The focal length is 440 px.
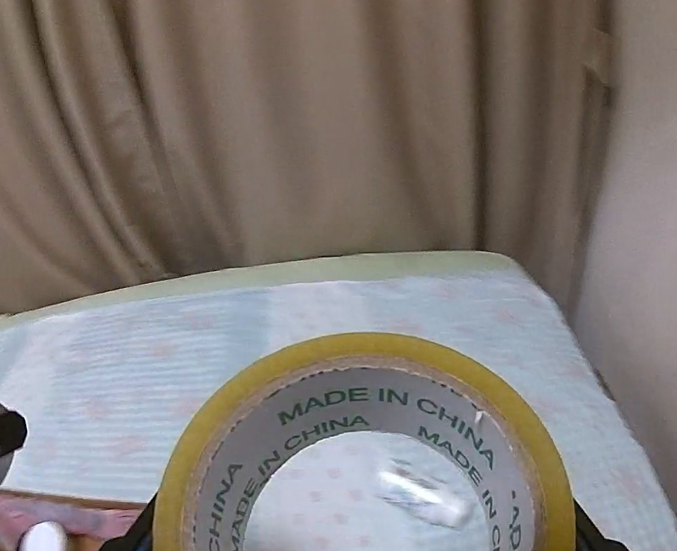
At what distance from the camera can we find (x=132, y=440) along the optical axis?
0.563 meters

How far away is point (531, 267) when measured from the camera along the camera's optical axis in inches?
38.20

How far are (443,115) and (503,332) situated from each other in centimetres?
42.4

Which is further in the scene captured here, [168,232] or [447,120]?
[168,232]

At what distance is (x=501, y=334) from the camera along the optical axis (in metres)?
0.675

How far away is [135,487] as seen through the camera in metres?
0.497

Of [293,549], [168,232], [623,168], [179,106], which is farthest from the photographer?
[168,232]

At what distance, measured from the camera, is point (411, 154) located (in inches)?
32.81

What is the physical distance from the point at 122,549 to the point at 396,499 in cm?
42.3

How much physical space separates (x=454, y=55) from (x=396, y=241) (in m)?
0.408

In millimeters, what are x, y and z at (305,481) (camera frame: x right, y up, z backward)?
(-43, -251, -492)

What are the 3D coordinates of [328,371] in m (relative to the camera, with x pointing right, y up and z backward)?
(-0.002, -0.022, -0.100)

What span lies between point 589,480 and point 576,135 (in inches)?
24.22

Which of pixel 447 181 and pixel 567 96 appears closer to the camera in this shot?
pixel 567 96

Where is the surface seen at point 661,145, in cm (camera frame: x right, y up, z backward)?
(51.8, 25.1, -55.3)

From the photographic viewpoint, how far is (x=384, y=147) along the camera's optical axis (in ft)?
2.646

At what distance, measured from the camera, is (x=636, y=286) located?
0.662 meters

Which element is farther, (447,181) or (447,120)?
(447,181)

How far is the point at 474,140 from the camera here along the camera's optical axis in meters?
0.806

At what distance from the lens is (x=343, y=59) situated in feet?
2.323

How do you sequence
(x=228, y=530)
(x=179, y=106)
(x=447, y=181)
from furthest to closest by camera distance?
1. (x=447, y=181)
2. (x=179, y=106)
3. (x=228, y=530)

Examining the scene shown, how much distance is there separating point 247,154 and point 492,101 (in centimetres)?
48.3

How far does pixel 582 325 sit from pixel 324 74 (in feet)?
2.438
